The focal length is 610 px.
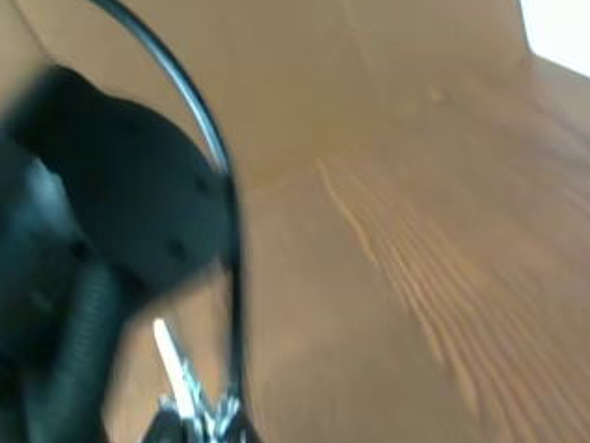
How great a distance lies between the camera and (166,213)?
156mm

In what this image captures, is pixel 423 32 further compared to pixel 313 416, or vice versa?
pixel 423 32

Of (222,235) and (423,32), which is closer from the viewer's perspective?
(222,235)

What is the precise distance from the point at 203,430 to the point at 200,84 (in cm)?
81.3

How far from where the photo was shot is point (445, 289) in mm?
632

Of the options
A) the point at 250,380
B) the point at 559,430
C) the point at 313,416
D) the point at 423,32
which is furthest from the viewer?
the point at 423,32

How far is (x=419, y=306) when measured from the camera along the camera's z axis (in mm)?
626

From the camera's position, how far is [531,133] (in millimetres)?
789

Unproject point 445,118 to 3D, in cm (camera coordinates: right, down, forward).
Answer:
(20.3, -14.3, 89.0)

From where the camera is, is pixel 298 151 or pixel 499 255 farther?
pixel 298 151

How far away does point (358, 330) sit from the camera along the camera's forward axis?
62.9 cm

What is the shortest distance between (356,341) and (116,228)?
50.3 cm

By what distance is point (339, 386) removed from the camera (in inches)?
22.82

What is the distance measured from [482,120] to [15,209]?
78.1 cm

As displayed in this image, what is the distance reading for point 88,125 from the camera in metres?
0.150

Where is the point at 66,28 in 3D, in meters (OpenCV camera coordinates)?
(-0.305, -0.258, 0.771)

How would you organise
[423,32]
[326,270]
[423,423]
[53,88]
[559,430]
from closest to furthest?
[53,88] → [559,430] → [423,423] → [326,270] → [423,32]

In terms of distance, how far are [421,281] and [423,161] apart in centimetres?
22.6

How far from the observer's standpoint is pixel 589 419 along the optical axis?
48.0 cm

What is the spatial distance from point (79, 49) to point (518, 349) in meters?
0.635

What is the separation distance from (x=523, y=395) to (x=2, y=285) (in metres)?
0.460

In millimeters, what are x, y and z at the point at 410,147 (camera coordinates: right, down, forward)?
(151, -99, 862)

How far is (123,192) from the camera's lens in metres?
0.148
